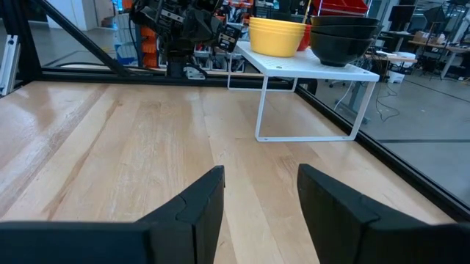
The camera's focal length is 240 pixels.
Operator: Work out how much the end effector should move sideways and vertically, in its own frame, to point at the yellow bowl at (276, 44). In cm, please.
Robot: Right 6.8 cm and up 5.4 cm
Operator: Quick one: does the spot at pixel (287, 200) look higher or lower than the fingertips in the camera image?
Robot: Lower
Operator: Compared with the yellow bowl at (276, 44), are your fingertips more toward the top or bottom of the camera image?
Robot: Bottom
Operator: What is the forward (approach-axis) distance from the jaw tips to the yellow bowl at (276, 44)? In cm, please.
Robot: 40.5 cm
